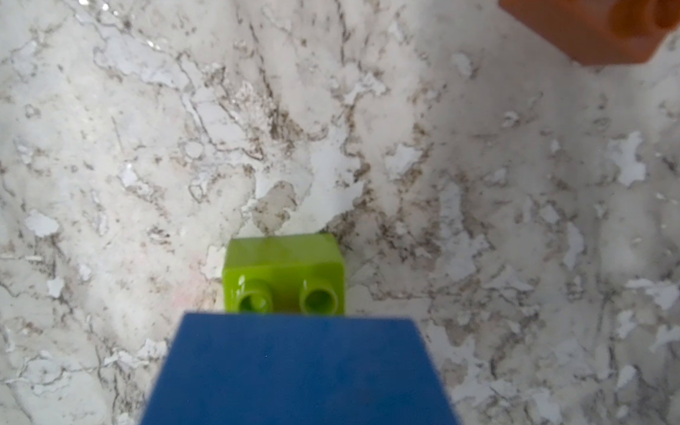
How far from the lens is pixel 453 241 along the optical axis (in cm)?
12.9

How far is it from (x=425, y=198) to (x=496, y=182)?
0.070ft

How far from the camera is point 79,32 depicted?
0.300 ft

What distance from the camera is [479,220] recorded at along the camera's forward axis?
0.129 metres

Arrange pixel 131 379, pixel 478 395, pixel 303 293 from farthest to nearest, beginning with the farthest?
pixel 478 395, pixel 131 379, pixel 303 293

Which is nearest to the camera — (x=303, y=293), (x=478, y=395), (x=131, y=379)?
(x=303, y=293)

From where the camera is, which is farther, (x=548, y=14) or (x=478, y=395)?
(x=478, y=395)

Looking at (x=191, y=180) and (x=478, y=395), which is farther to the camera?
(x=478, y=395)

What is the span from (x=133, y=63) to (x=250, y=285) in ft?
0.205

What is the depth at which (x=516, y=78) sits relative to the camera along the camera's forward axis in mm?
118

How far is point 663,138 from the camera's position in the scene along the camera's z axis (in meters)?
0.132

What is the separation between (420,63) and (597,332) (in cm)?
10.4

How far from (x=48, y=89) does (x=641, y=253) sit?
183 mm

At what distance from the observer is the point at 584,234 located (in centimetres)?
13.7

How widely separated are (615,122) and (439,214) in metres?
0.055

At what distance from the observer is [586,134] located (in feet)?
0.417

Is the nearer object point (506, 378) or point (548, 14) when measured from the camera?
point (548, 14)

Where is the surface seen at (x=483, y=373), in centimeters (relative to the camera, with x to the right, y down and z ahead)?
(4.6, 5.0, 14.6)

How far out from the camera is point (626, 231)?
0.457 feet

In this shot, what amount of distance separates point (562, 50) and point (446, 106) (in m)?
0.034

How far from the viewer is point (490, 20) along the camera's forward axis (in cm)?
11.2

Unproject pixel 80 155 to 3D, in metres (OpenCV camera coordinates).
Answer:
(-0.072, -0.015, 0.100)

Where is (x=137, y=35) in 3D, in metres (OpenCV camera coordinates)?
(-0.053, -0.043, 0.095)
